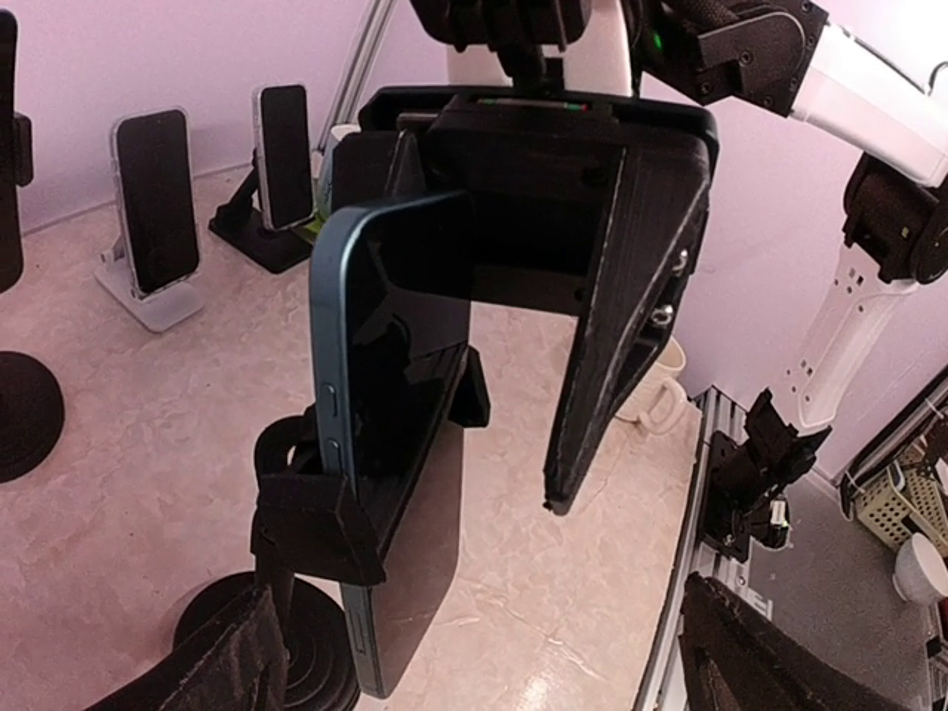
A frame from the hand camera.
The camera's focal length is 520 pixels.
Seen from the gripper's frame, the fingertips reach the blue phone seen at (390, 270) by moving 1.8 centimeters to the left, 5.7 centimeters up and 3.7 centimeters forward.
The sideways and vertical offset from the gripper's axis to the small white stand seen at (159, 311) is 27.9 centimeters to the left and 5.5 centimeters down.
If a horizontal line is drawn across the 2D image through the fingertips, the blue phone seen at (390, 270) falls above it.
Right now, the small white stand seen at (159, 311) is 42.7 centimeters from the gripper tips.
